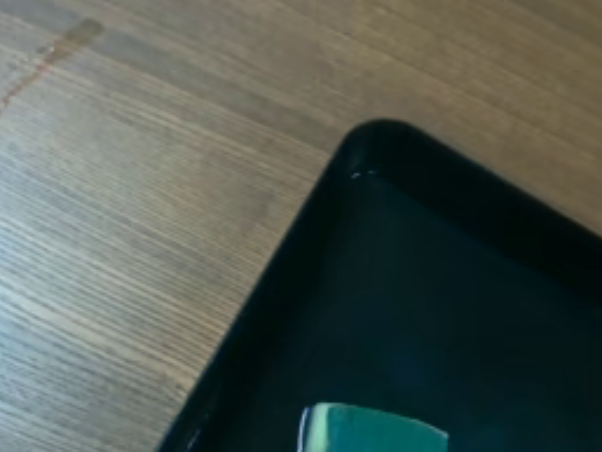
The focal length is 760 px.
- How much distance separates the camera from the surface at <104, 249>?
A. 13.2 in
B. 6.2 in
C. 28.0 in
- A
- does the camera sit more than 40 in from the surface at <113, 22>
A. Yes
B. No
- B
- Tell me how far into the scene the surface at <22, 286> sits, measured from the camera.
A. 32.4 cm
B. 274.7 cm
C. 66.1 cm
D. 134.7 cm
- A
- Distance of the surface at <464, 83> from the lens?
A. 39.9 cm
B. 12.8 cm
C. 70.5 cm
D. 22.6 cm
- A
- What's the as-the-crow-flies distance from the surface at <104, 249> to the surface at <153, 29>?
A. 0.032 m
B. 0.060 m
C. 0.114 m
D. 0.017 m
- C
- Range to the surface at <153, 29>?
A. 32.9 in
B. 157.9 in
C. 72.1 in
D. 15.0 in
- D
